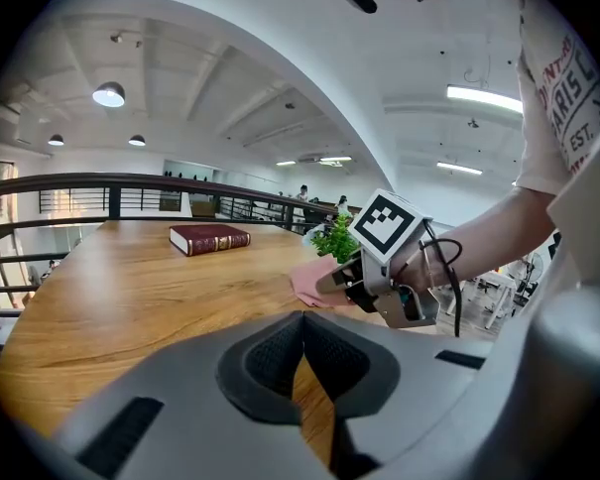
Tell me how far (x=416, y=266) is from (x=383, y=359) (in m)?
0.120

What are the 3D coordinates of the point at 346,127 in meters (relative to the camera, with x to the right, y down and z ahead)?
(0.614, -1.493, 1.648)

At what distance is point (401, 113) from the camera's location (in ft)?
7.203

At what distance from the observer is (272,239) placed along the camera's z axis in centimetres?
68.7

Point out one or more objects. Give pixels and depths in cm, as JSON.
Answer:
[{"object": "dark red book", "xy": [208, 239], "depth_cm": 36.7}]

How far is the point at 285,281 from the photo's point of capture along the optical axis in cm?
32.8

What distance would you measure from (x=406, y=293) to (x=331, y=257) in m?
0.137

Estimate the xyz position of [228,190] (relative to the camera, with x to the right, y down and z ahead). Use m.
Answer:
(-0.455, -0.313, 0.875)

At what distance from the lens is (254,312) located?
0.689 feet

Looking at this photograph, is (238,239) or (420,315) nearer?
(420,315)

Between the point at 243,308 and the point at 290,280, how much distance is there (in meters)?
0.142

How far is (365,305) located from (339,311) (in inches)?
2.70

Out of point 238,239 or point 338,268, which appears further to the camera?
point 238,239

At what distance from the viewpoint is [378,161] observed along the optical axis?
100.60 inches

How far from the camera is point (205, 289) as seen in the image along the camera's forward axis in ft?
0.758

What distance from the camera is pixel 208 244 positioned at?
36.6cm

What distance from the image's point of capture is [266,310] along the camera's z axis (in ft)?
0.723
